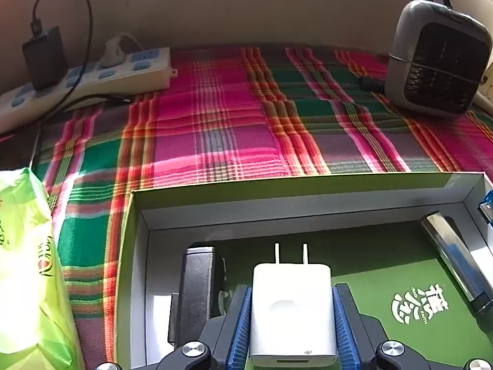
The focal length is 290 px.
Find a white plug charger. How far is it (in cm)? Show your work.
Location: (291, 300)
Edge pixels: (252, 305), (332, 305)
Span in pixels = 332 − 252 = 80 px
True span ≈ 3.1 cm
Distance = focal length × true span ÷ span in pixels = 290 × 3.1 ÷ 80 = 11.2 cm
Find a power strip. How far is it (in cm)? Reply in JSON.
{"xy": [143, 71], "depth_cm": 25.1}
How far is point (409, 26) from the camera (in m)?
0.231
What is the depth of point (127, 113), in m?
0.235
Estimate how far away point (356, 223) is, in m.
0.186
